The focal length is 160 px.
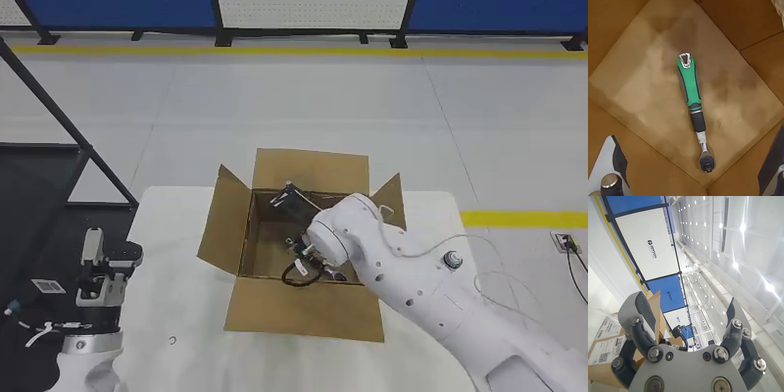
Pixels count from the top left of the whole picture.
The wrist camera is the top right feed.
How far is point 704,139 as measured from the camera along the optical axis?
0.266m

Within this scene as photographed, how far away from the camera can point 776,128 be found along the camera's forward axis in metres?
0.275

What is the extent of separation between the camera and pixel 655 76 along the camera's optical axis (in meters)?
0.267

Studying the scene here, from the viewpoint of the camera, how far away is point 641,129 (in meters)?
0.280

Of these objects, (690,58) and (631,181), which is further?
(690,58)

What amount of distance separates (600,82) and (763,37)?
24.3 cm

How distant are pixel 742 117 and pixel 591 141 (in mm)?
228

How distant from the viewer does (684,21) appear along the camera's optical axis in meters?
0.256

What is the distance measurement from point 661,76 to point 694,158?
0.519 ft

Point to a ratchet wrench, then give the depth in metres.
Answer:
[689,89], 0.249 metres

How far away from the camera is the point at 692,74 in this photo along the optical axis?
0.245 meters

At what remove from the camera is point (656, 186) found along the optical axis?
0.209 m

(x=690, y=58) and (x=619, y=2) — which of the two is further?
(x=690, y=58)

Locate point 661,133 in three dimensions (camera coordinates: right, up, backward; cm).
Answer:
(-4.6, -6.7, -28.1)

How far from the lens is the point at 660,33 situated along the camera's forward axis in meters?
0.258

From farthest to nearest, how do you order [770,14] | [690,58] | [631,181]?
[690,58] → [631,181] → [770,14]

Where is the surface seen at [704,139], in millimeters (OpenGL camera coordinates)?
(27, -75, -267)

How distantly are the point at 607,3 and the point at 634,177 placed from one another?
197 mm
